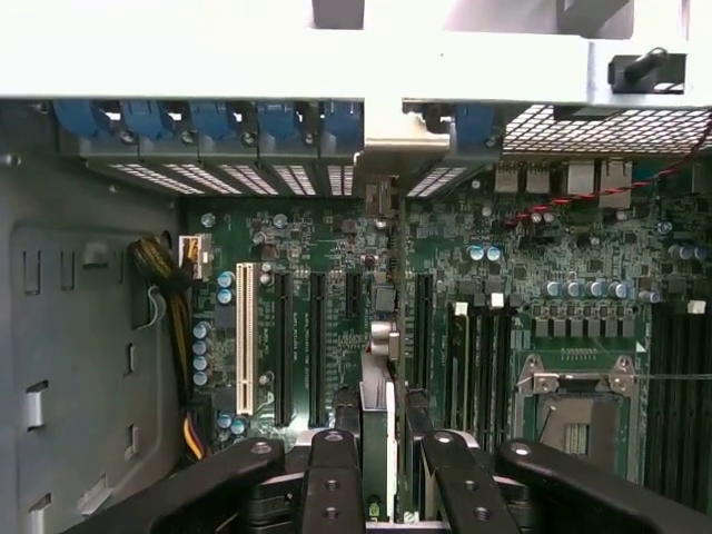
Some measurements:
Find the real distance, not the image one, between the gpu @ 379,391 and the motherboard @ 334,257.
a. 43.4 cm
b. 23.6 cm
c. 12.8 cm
c
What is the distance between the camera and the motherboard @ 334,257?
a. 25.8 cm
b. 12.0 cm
a
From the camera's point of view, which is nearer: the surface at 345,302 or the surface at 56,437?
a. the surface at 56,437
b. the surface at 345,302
a
